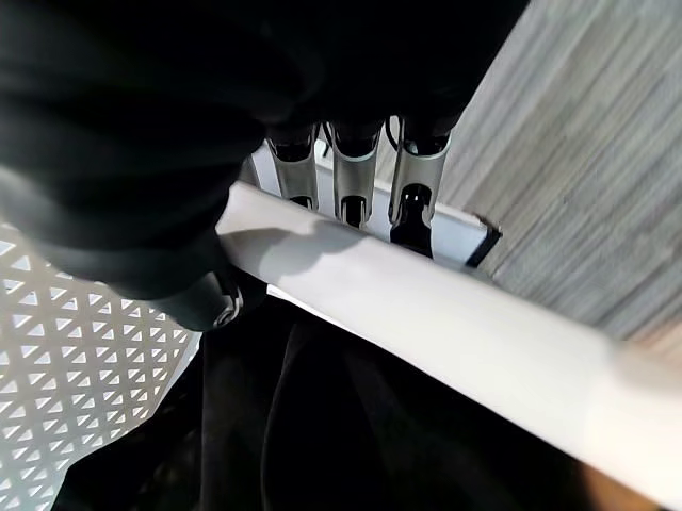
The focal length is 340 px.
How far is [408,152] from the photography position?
0.396 feet

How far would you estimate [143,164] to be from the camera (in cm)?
4.4

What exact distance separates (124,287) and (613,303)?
92.7 cm

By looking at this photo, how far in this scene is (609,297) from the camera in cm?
72.8

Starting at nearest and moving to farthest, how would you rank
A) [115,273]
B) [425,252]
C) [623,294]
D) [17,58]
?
1. [17,58]
2. [115,273]
3. [425,252]
4. [623,294]

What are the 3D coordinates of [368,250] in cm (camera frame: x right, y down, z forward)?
(1.1, -0.5, 8.6)

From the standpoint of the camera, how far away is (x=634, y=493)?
0.085 m

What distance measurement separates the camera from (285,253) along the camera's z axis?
0.290ft

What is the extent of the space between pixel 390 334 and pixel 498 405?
2.7 cm

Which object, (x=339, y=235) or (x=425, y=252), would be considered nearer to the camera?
(x=339, y=235)

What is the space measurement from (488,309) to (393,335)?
0.071 feet

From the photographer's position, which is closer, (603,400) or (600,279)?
(603,400)

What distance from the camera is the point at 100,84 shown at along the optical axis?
0.036 metres

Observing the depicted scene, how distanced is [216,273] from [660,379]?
0.092 m

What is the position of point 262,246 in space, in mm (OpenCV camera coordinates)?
(-17, -7, 90)

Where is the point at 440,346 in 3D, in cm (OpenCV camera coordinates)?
(2.6, 1.7, 7.5)

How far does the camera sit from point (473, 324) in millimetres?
73

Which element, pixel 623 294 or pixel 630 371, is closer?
pixel 630 371

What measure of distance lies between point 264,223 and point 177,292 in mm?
32

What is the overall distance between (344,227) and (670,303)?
0.846m

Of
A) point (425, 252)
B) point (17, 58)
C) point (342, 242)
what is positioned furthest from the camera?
point (425, 252)

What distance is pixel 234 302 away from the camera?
0.093 metres

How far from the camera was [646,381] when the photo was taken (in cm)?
6.2
